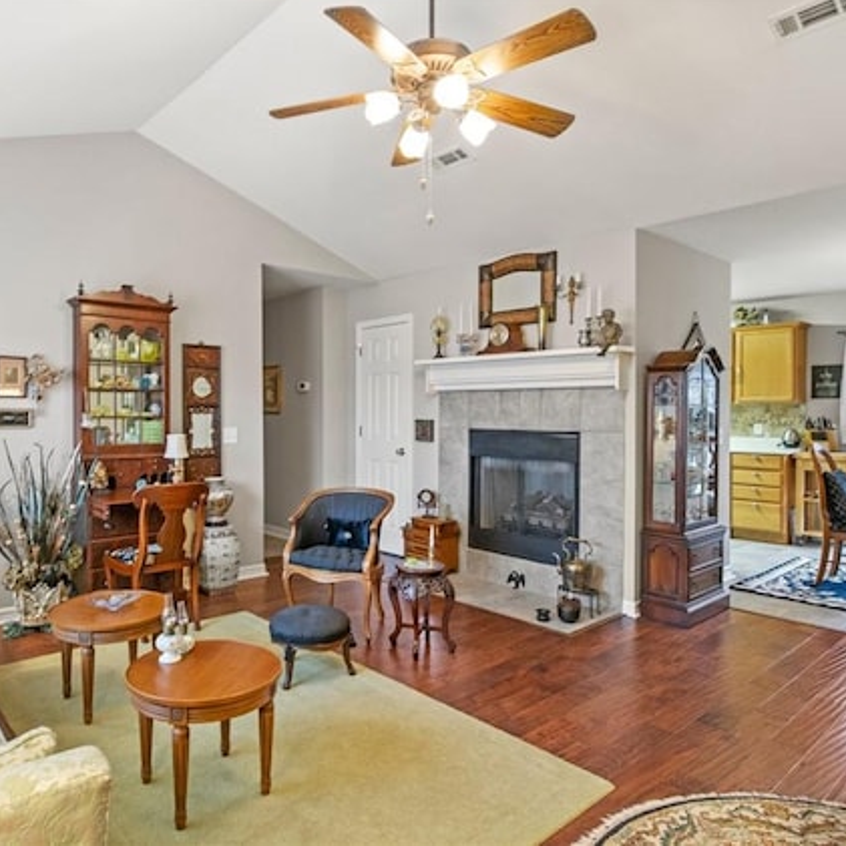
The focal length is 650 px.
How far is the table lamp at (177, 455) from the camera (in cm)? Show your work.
Edge pixels: (179, 432), (173, 483)
Physical size ≈ 37.9 cm
Size in the image = √((179 − 173)² + (483 − 432)²) = 51 px
Depth = focal length × physical size ÷ size in the image = 650 × 37.9 ÷ 51 = 483.0 cm
